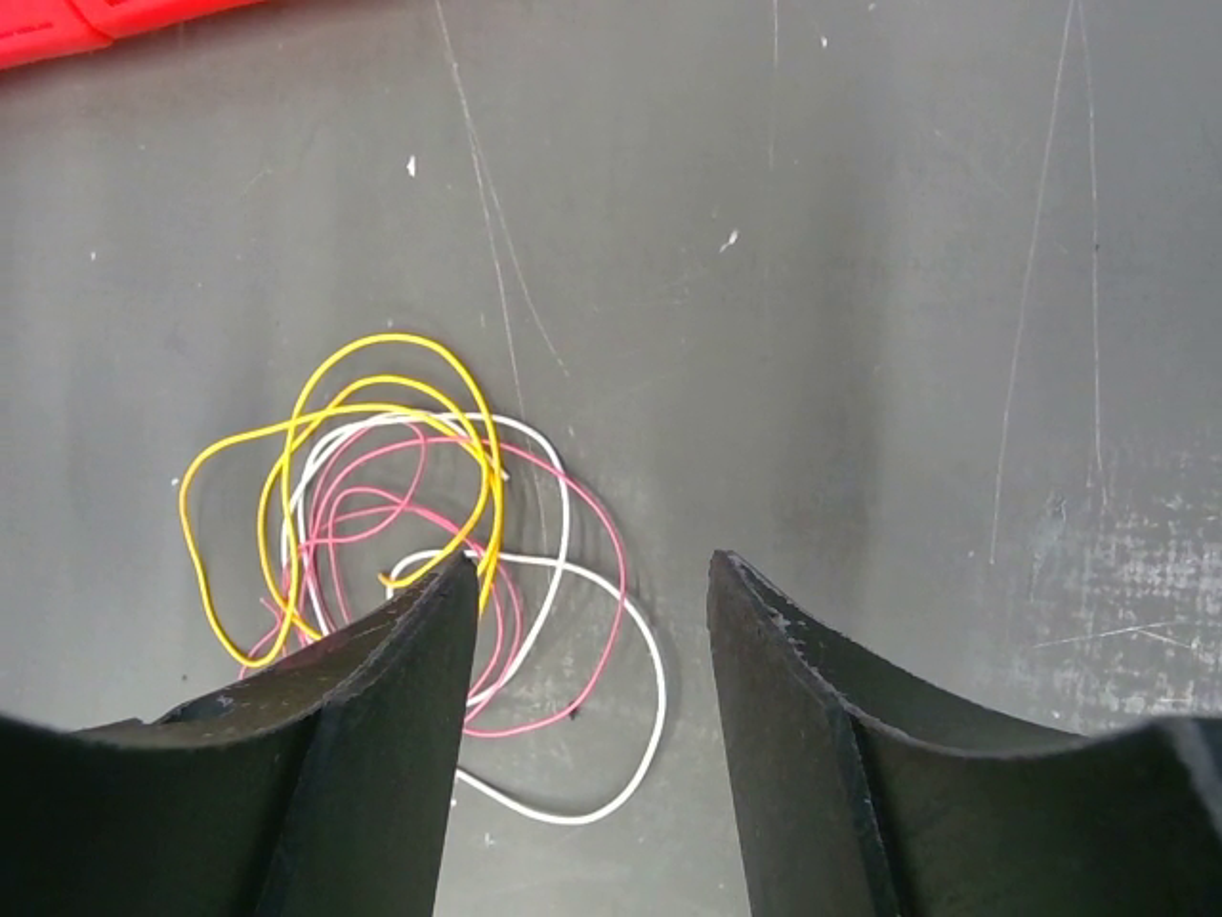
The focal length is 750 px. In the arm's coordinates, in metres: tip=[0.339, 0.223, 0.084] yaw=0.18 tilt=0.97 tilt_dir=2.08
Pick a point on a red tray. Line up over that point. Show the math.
Red tray: pixel (41, 29)
Spot straight below the gripper: (697, 542)
Gap right in the image: about -0.235 m
Gap up in the image: about 0.179 m
Image right, in the arm's axes = (cos(yaw), sin(yaw)) = (cos(0.18), sin(0.18)) = (0.984, 0.179)
Image up, in the arm's axes = (-sin(yaw), cos(yaw)) = (-0.179, 0.984)
Move = gap right * image right + gap up * image up = -0.235 * (0.984, 0.179) + 0.179 * (-0.179, 0.984) = (-0.263, 0.134) m
Goal = tip + move = (0.339, 0.223) + (-0.263, 0.134) = (0.076, 0.357) m
Length of the move = sqrt((-0.263)^2 + 0.134^2) = 0.295 m
Lined up already (within 0.02 m)? 0.295 >= 0.02, so no
